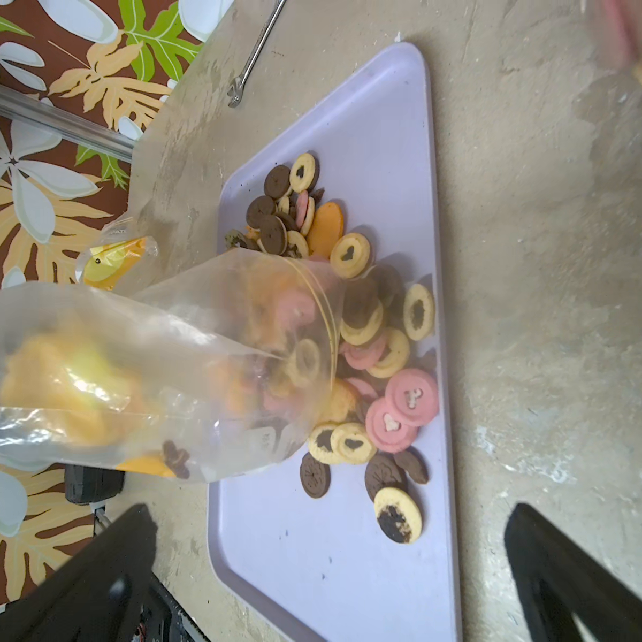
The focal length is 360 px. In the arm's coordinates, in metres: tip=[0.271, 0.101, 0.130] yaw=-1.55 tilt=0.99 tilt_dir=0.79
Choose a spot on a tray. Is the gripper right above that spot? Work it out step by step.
Tray: at (303, 556)
Where the gripper would land: (512, 465)
Gap right in the image ≈ -0.157 m
Gap up in the image ≈ -0.083 m
Image right, in the arm's axes = (cos(yaw), sin(yaw)) = (cos(-1.55), sin(-1.55)) = (0.021, -1.000)
Image up, in the arm's axes = (-sin(yaw), cos(yaw)) = (1.000, 0.021)
Move = gap right * image right + gap up * image up = -0.157 * (0.021, -1.000) + (-0.083) * (1.000, 0.021) = (-0.086, 0.155) m
Target = tip + move = (0.271, 0.101) + (-0.086, 0.155) = (0.185, 0.256) m
Distance to move = sqrt((-0.086)^2 + 0.155^2) = 0.177 m
Lined up (within 0.02 m)? 0.177 >= 0.02, so no
